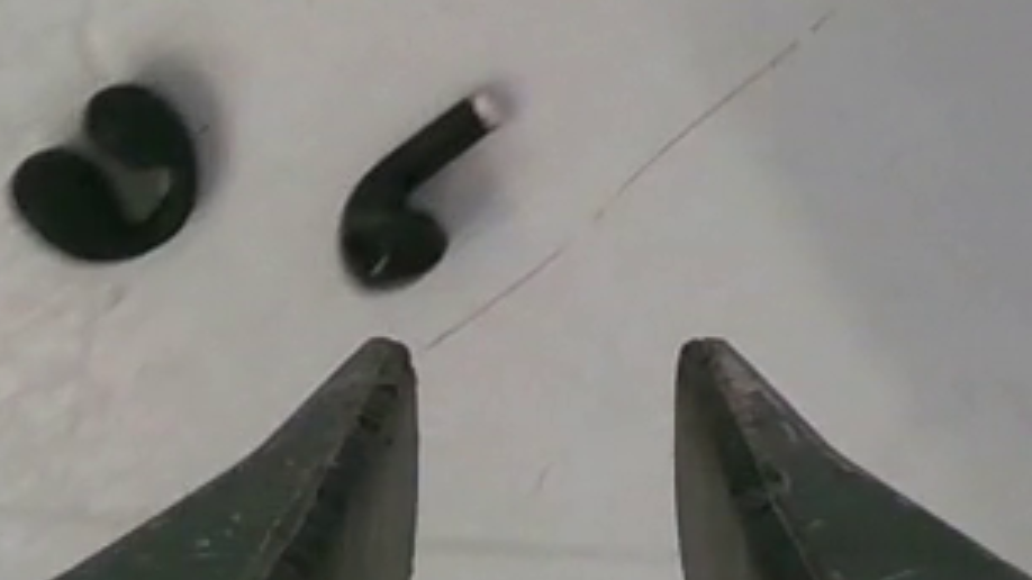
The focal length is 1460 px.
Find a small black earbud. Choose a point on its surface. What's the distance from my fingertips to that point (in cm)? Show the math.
Where the fingertips would meet: pixel (537, 369), depth ≈ 14.9 cm
Small black earbud: pixel (62, 190), depth ≈ 20.4 cm
Ahead = object depth - fingertip depth = 20.4 - 14.9 = 5.5 cm
Right of the fingertips ≈ -6.7 cm
Down from the fingertips ≈ -1.8 cm
Total distance = √(ahead² + right² + down²) = √(5.5² + (-6.7)² + (-1.8)²) = 8.9 cm
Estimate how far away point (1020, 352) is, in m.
0.22
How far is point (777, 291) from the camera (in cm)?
21.5
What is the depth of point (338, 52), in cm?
20.6
